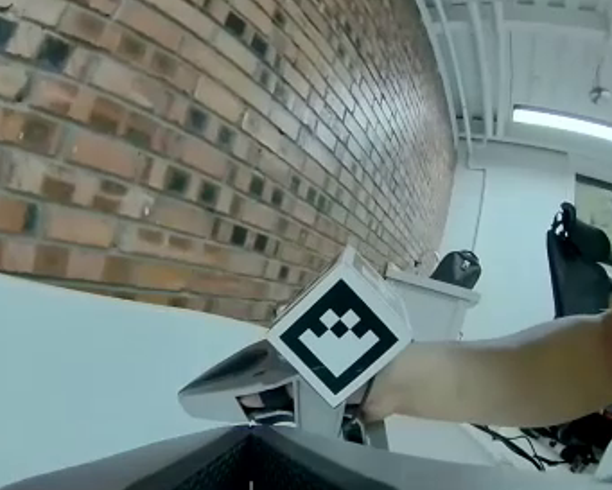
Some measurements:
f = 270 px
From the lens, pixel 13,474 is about 6.0 inches away.
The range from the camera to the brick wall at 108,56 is 11.7 inches.
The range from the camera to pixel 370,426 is 7.5 inches.
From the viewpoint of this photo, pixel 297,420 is 6.2 inches away.
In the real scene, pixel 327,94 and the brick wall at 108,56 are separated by 23.6 inches, point to point.
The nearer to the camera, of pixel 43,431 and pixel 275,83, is pixel 43,431.
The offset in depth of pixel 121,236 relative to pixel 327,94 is -15.8 inches.
